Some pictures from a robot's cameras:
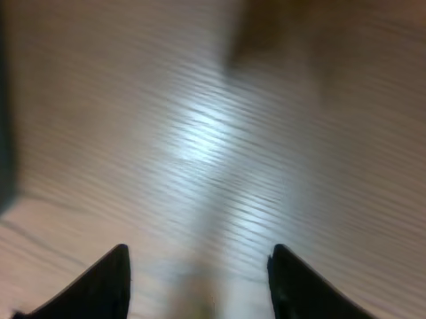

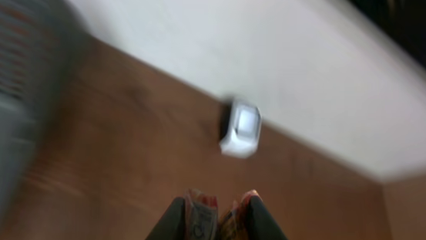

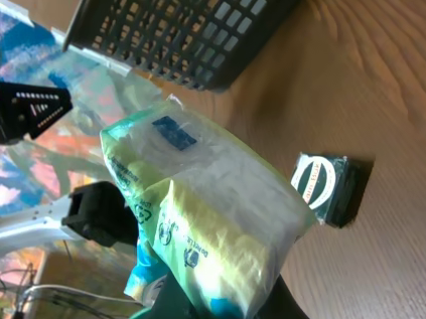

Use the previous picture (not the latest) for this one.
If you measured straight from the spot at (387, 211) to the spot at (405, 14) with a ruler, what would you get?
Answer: 76.1 centimeters
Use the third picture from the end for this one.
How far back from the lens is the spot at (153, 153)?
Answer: 17.6 centimeters
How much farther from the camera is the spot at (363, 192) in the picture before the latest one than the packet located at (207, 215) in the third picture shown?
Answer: 86.6 centimeters
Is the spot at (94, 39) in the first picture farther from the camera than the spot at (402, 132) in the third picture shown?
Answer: No
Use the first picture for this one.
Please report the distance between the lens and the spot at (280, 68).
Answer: 14.0 centimeters
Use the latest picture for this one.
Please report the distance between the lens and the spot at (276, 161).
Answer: 41.2 centimeters
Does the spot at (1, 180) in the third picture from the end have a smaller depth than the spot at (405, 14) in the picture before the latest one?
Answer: Yes
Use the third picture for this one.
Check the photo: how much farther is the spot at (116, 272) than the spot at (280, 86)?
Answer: 121.7 centimeters
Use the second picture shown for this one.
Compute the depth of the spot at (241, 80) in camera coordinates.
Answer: 64.9 centimeters
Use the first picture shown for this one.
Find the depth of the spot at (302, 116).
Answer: 15.0 centimeters
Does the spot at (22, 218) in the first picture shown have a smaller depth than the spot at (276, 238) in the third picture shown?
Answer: No
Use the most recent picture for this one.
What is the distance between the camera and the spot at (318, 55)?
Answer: 41.8 centimeters
